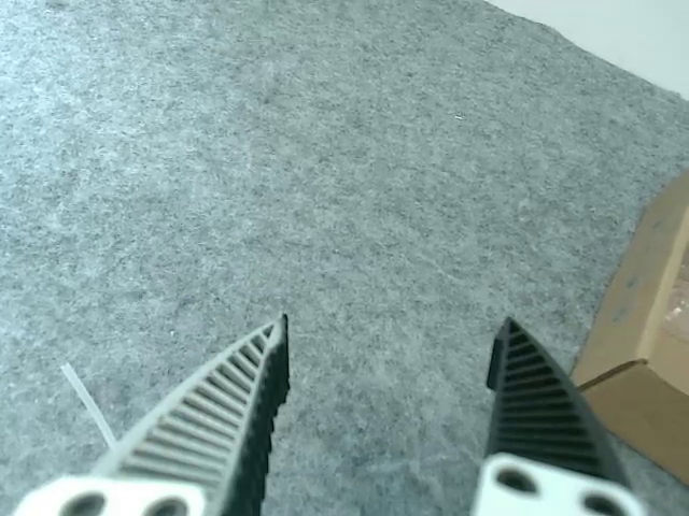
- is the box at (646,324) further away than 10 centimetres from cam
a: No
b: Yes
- b
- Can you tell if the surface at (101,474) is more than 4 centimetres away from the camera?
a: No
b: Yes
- b
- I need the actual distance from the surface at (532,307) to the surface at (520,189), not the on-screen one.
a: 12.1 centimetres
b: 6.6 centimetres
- b
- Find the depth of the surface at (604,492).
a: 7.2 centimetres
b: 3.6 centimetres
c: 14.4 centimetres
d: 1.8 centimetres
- a
